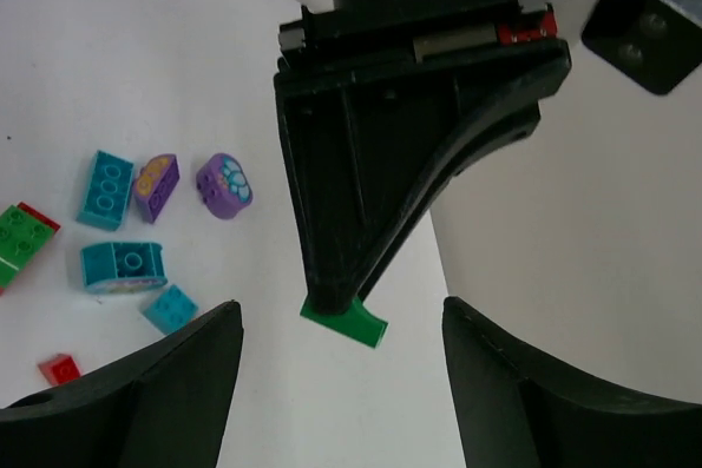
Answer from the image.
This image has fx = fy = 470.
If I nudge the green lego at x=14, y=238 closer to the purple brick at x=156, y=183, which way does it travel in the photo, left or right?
Right

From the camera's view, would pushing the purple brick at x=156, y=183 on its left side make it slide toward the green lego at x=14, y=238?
No

